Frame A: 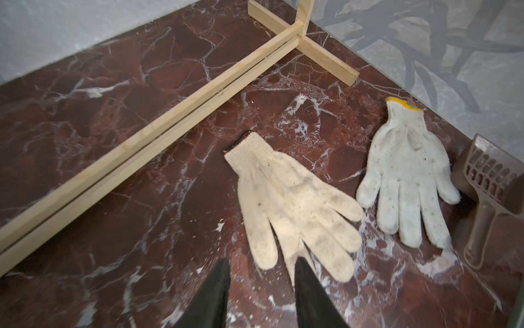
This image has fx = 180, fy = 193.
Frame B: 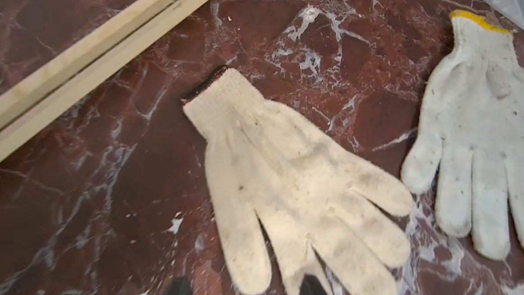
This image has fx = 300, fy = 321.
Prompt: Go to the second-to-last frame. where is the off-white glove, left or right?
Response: Right.

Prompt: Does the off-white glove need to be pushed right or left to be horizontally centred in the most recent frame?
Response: Left.

